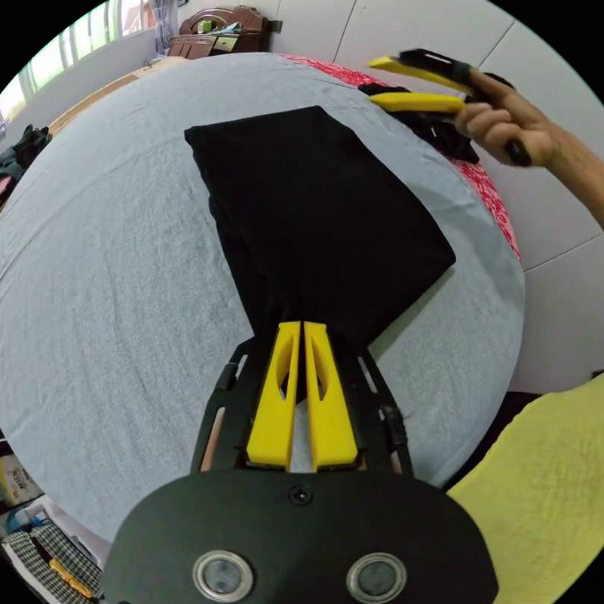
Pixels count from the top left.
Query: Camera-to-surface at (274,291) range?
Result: 20.1 cm
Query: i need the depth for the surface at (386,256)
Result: 23.5 cm
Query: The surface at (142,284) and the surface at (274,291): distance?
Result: 13.7 cm
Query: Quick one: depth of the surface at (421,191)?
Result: 29.5 cm
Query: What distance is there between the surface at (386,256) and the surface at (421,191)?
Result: 17.5 cm
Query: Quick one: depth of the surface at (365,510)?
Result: 3.5 cm
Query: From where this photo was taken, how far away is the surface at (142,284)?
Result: 18.1 cm
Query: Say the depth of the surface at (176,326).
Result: 17.5 cm
